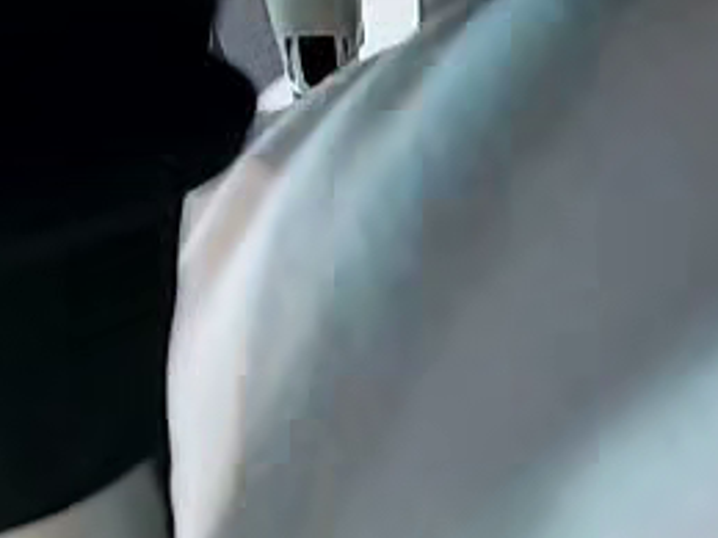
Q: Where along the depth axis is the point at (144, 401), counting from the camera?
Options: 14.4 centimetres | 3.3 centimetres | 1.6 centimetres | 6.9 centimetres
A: 6.9 centimetres
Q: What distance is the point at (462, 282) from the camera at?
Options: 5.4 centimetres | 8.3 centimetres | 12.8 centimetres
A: 8.3 centimetres
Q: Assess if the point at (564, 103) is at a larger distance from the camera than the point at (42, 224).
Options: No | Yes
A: Yes
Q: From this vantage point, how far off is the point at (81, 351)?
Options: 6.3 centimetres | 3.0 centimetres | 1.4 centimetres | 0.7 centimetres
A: 6.3 centimetres
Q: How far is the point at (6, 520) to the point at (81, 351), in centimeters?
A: 1.6 centimetres
